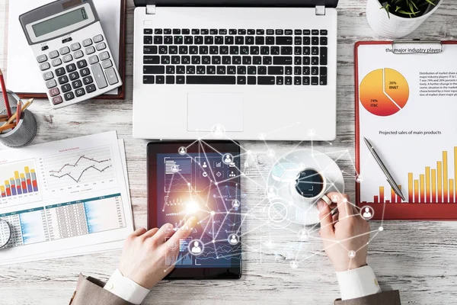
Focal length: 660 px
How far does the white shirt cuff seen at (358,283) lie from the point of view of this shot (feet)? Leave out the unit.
3.8

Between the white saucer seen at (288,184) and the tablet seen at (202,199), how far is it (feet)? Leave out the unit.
0.5

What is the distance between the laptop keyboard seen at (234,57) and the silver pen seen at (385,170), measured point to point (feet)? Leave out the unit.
1.1

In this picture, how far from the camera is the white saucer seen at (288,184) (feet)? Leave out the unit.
3.9

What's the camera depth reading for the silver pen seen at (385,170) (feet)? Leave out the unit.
3.9

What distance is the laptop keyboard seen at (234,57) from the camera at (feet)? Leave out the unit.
3.9

